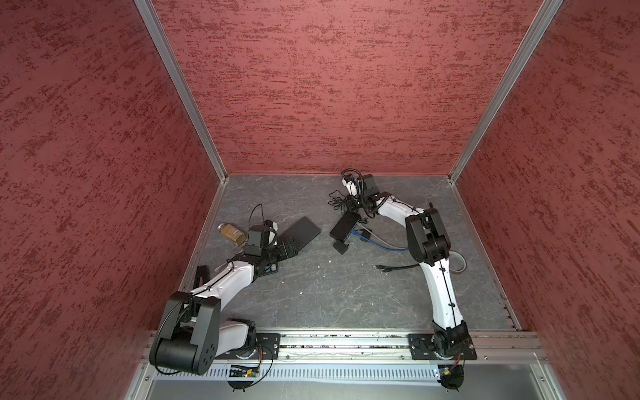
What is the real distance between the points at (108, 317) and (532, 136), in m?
1.362
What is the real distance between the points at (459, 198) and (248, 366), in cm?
115.4
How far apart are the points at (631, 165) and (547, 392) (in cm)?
65.6
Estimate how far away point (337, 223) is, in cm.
102.2
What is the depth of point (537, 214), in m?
0.780
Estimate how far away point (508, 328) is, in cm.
81.5
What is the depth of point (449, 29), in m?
0.775
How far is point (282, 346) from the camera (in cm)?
76.3
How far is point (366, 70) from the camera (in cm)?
86.6
